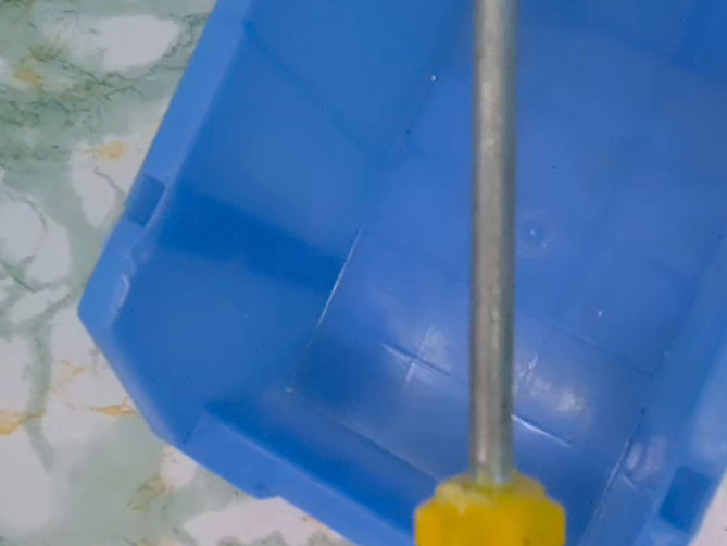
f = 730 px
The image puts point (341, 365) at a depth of 28.3 cm.
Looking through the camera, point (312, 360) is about 28.7 cm away.
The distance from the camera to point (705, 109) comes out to 25.4 cm.
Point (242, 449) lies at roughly 23.3 cm from the camera.
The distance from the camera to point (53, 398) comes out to 32.7 cm.
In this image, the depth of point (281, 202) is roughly 23.4 cm.
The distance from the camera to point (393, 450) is 27.3 cm.
